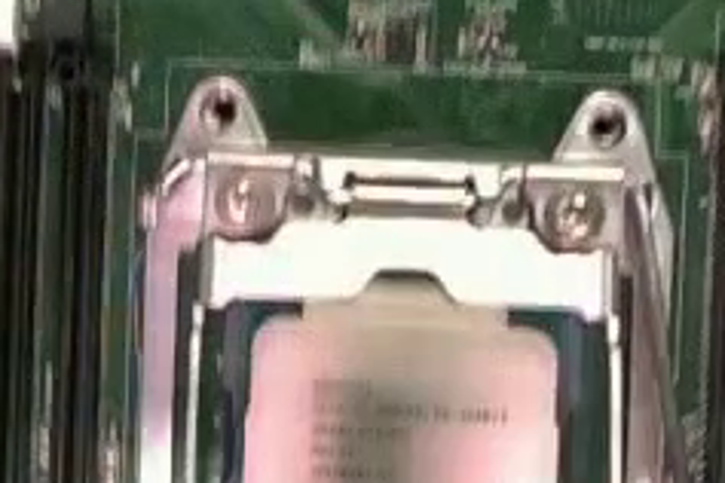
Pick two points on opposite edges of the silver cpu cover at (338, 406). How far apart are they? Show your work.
Physical size ≈ 7.4 cm
Endpoints: (141, 400), (661, 417)
Size in the image = sqrt((661 - 141)^2 + (417 - 400)^2) = 520 px
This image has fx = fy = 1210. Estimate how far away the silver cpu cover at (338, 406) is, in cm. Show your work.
Distance from the camera = focal length * physical size / size in the image = 1210 * 7.4 / 520 = 17.2 cm
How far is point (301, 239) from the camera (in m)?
0.17
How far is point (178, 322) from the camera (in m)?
0.17
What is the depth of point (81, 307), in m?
0.18
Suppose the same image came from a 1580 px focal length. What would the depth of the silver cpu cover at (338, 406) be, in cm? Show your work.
Distance from the camera = focal length * physical size / size in the image = 1580 * 7.4 / 520 = 22.5 cm
